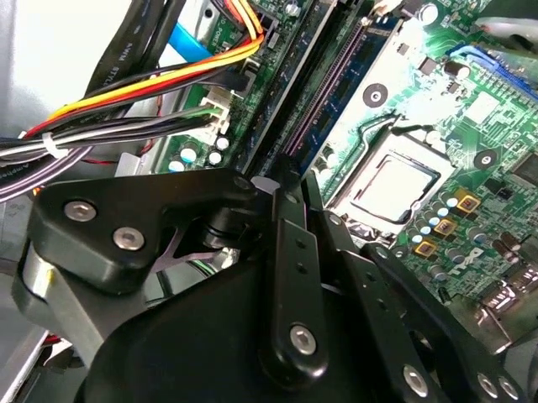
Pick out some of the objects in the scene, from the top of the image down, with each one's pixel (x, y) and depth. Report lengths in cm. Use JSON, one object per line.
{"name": "black sleeved cable", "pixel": [155, 37], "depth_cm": 10.2}
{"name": "blue cable", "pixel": [186, 45], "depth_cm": 11.0}
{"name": "black sleeved cable", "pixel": [124, 52], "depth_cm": 9.9}
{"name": "blue RAM module", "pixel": [477, 54], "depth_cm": 13.6}
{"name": "yellow red cable bundle", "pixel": [203, 66], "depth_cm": 10.9}
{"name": "blue RAM module", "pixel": [340, 84], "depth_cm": 14.8}
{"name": "white cable tie", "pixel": [49, 143], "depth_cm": 10.8}
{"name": "green computer motherboard", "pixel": [474, 239], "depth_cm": 20.4}

